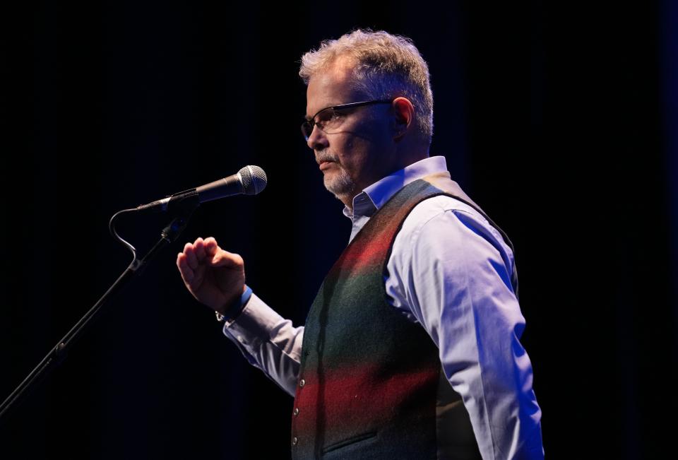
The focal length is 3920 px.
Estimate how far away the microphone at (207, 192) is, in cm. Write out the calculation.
Opposite edges: (136, 207), (265, 188)
Physical size across the view ≈ 20.7 cm
Apparent size = sqrt((265 - 136)^2 + (207 - 188)^2) = 130 px
Depth = focal length * physical size / apparent size = 3920 * 20.7 / 130 = 624.2 cm
